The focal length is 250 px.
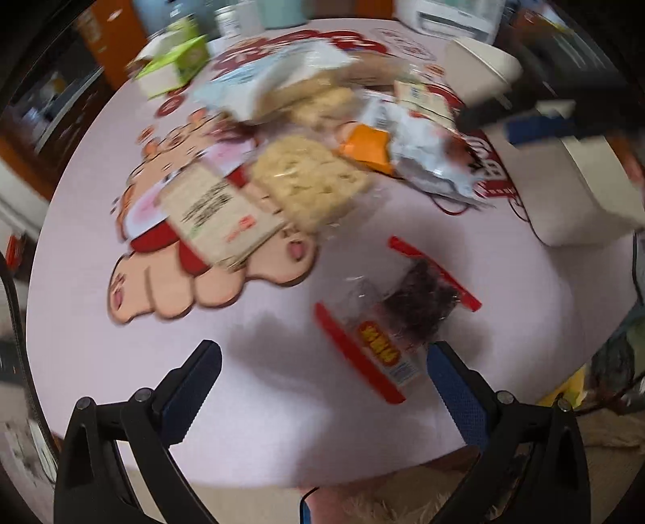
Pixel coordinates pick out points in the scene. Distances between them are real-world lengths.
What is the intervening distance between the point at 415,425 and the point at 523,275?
15.5 cm

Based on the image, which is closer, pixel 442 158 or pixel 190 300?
pixel 442 158

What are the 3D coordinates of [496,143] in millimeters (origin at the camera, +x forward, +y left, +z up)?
(198, -198, 147)

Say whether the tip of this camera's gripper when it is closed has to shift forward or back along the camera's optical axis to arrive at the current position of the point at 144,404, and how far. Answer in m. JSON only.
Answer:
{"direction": "back", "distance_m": 0.073}

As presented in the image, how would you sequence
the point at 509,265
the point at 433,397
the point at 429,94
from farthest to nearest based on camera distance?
the point at 429,94 > the point at 509,265 > the point at 433,397

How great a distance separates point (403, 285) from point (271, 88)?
0.185m

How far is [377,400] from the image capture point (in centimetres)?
14.3

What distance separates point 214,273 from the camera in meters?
0.175

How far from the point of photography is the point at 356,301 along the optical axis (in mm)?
162

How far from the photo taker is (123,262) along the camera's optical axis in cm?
18.3

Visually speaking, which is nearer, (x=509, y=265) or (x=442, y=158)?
(x=442, y=158)

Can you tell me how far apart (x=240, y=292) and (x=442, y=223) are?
164 millimetres

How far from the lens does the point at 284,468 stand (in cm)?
12.8

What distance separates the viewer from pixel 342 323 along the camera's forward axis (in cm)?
14.7

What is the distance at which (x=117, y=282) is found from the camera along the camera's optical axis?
0.177 m

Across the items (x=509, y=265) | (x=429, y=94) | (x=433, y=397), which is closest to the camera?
(x=433, y=397)

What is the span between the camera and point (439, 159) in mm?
144

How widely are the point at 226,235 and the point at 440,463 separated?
22.8 cm

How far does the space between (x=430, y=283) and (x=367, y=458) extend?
0.123 meters

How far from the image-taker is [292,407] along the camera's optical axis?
0.143 m

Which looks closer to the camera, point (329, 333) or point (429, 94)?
point (329, 333)

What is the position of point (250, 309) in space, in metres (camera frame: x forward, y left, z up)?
(0.165, 0.048, -0.025)

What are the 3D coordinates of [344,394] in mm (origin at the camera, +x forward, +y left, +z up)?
(145, -15, -78)

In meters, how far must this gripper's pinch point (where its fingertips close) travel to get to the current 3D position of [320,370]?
0.034

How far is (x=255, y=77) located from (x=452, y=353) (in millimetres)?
226

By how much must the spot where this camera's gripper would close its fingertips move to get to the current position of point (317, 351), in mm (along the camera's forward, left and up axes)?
(24, 2, -16)

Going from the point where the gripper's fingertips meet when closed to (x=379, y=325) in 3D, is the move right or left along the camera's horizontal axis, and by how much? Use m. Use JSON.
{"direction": "right", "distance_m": 0.036}
